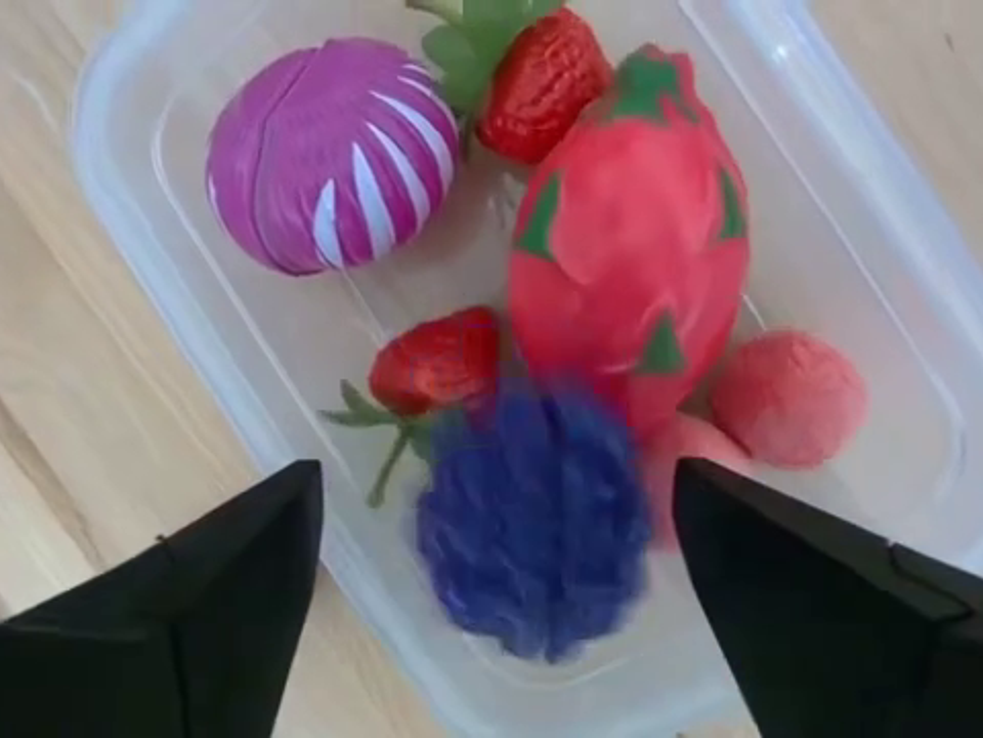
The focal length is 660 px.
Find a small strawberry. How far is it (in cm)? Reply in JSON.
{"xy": [515, 52], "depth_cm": 13.3}
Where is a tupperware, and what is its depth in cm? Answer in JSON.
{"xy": [951, 478], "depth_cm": 15.3}
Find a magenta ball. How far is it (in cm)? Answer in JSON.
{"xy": [332, 160], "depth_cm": 12.6}
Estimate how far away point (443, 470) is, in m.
0.124
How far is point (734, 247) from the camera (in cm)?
11.9
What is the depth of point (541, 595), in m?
0.121
